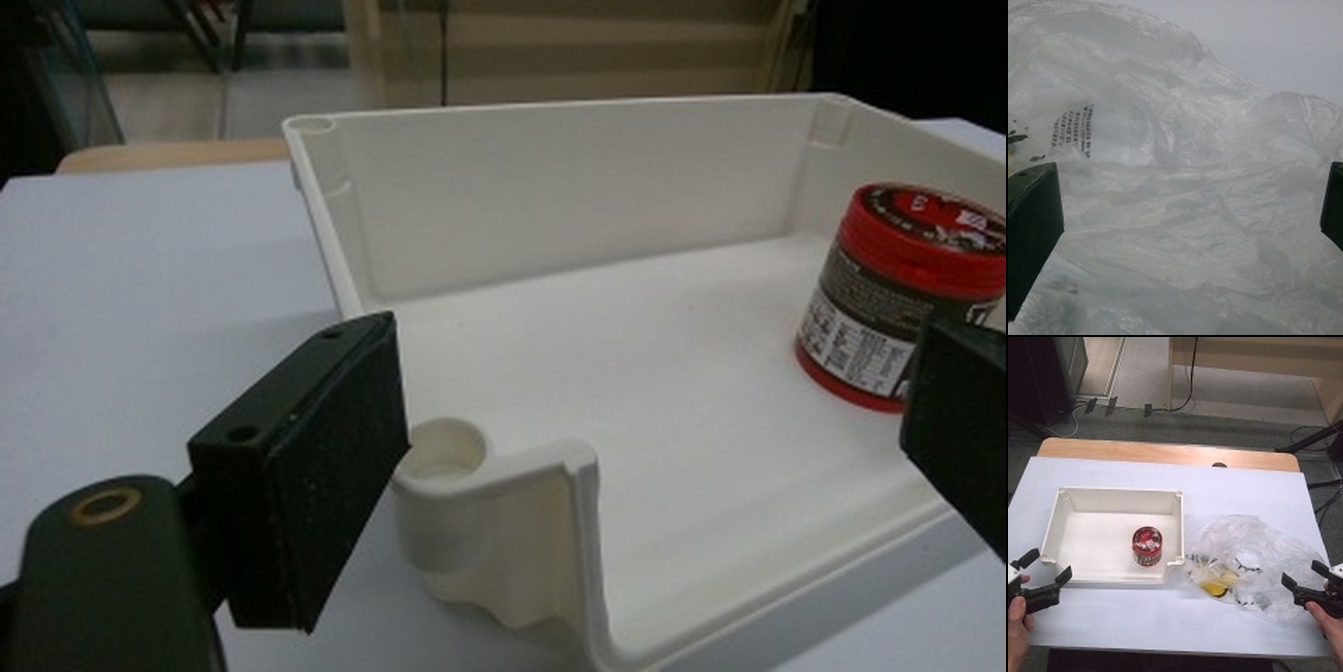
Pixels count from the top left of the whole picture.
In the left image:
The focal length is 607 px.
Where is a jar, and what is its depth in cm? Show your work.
Position in the image: (904, 294)
Endpoints: (867, 407), (957, 198)
Span in pixels = sqrt((957 - 867)^2 + (407 - 198)^2) = 228 px
Actual span ≈ 8.9 cm
Distance = focal length * actual span / span in pixels = 607 * 8.9 / 228 = 23.7 cm
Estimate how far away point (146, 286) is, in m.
0.280
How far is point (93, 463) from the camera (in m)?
0.200
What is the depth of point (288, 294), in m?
0.284
